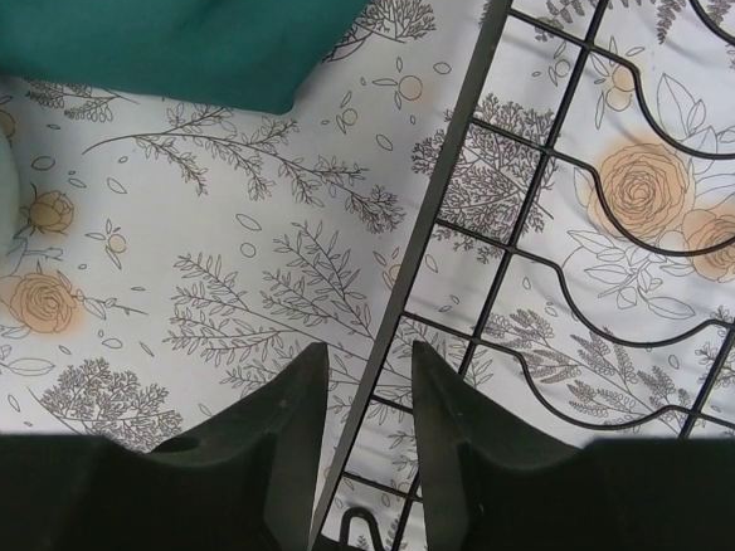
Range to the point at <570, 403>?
From where the picture was taken, the point at <570, 403> is about 21.0 cm away.
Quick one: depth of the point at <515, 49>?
Measured from the camera, the point at <515, 49> is 18.5 cm away.
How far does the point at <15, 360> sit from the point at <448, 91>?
The estimated distance from the point at <15, 360> to the point at <448, 91> is 21.7 cm.
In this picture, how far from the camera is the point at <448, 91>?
The point at <448, 91> has a depth from the camera of 18.9 cm.
